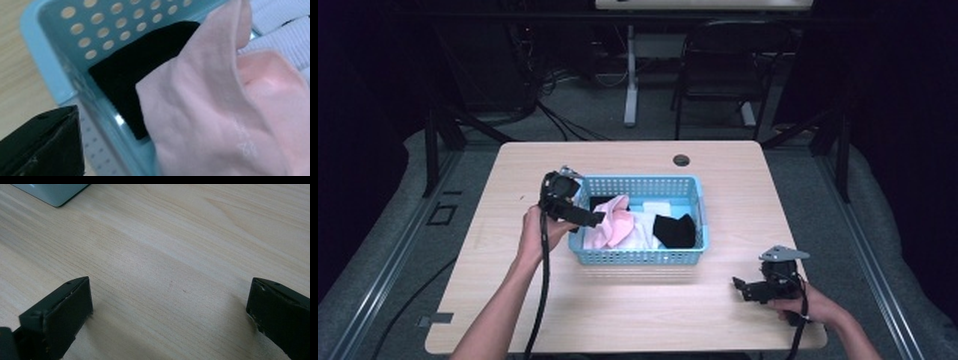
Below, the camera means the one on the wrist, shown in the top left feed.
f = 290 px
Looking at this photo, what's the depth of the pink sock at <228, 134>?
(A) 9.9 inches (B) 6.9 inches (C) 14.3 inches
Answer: B
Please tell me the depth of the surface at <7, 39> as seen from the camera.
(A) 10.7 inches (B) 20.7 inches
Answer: A
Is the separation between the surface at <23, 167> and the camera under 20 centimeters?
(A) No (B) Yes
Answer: B
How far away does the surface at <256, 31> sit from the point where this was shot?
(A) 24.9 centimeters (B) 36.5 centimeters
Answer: A
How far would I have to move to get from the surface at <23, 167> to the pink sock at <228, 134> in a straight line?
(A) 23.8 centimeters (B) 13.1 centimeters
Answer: B
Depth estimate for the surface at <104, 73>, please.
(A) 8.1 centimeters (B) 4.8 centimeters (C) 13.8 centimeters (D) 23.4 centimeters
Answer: D
